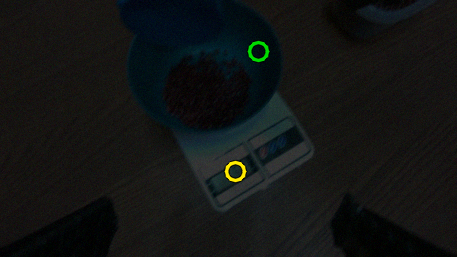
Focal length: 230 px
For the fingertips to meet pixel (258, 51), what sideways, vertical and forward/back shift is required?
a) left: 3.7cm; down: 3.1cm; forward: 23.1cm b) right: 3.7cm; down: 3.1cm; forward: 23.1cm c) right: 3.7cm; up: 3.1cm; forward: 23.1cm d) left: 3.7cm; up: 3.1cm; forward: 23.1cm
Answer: c)
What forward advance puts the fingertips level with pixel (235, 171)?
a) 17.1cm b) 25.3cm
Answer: a)
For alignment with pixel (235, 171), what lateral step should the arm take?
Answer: Right: 0.9cm
